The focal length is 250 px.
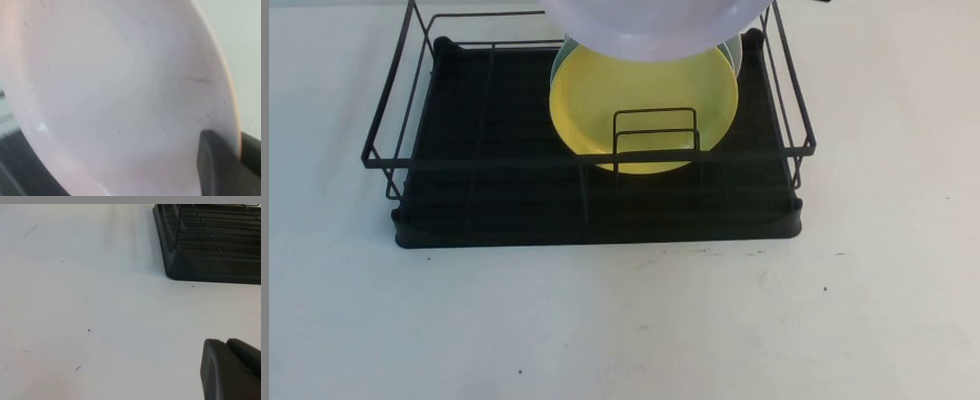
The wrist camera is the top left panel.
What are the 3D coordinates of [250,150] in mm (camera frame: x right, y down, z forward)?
(46, 19, 93)

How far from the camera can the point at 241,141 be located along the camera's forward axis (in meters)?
0.098

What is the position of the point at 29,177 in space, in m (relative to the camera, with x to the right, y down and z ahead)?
(-0.171, 0.133, 0.434)

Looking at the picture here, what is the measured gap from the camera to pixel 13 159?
0.456 metres

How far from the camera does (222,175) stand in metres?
0.076

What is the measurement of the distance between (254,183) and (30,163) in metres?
0.449

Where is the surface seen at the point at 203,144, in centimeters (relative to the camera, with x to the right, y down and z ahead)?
(3.4, 2.0, 11.2)

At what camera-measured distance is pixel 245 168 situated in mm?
79

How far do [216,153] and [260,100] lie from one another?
0.204m

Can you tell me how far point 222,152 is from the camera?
3.59 inches

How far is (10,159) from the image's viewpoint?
17.93 inches

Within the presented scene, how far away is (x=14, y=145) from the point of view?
0.478 m

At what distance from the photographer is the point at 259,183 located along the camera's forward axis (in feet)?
0.231

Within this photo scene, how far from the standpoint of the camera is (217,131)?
10.9 cm
